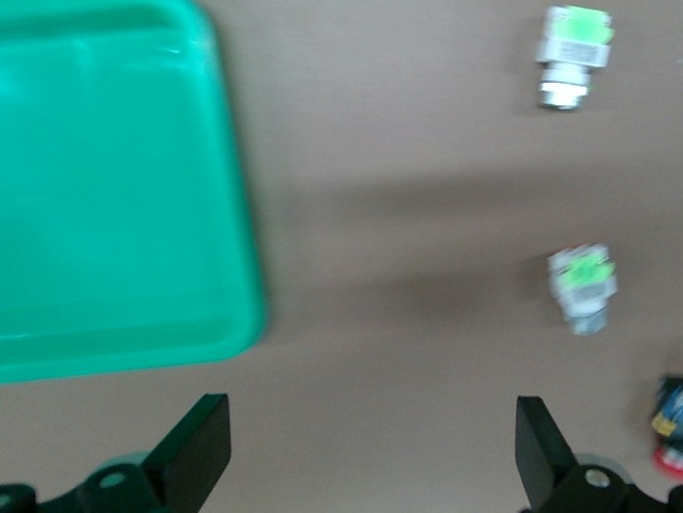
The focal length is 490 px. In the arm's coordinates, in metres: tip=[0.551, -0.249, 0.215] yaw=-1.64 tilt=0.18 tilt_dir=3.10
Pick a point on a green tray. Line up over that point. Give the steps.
Green tray: pixel (129, 272)
Spot straight below the gripper: (389, 229)
Gap right in the picture ~ -0.203 m
Gap up in the picture ~ -0.030 m
Picture right, in the arm's axes = (cos(yaw), sin(yaw)) = (cos(-1.64), sin(-1.64)) = (-0.069, -0.998)
Picture up, in the arm's axes = (-sin(yaw), cos(yaw)) = (0.998, -0.069)
Move = gap right * picture right + gap up * picture up = -0.203 * (-0.069, -0.998) + (-0.030) * (0.998, -0.069) = (-0.016, 0.205) m
Target = tip + move = (0.551, -0.249) + (-0.016, 0.205) = (0.535, -0.044) m
Length of the move = sqrt((-0.016)**2 + 0.205**2) = 0.206 m
Lined up to begin with (within 0.02 m)? 0.206 >= 0.02, so no
